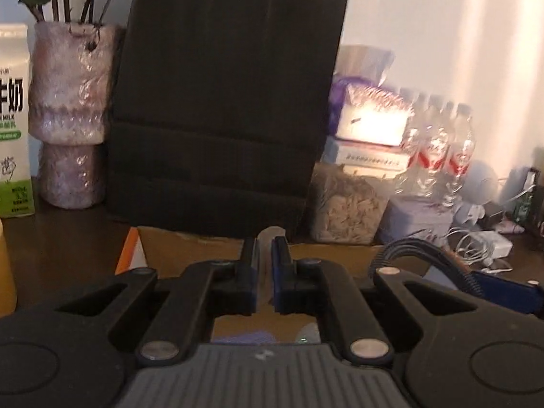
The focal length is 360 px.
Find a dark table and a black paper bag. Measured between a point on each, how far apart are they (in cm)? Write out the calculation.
Dark table: pixel (67, 231), depth ≈ 38.4 cm
Black paper bag: pixel (230, 96), depth ≈ 42.0 cm
Offset across the image ≈ 25.8 cm
Depth offset = 42.0 - 38.4 = 3.6 cm
Distance = √(offset across the image² + depth offset²) = √(25.8² + 3.6²) = 26.0 cm
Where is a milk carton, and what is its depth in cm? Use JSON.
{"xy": [2, 120], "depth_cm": 33.3}
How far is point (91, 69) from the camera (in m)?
0.38
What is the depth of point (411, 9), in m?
0.53
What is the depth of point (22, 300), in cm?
25.8
